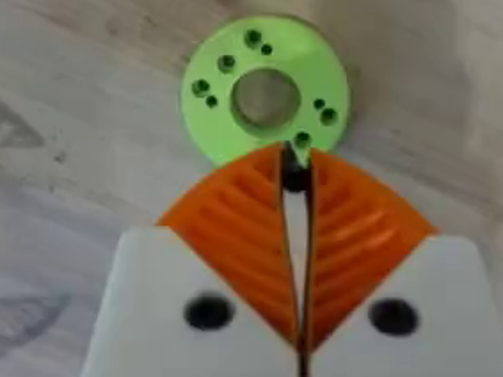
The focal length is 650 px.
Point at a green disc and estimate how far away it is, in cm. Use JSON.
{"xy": [265, 43], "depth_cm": 32.9}
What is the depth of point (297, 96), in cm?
34.9
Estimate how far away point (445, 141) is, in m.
0.366
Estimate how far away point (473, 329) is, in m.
0.113
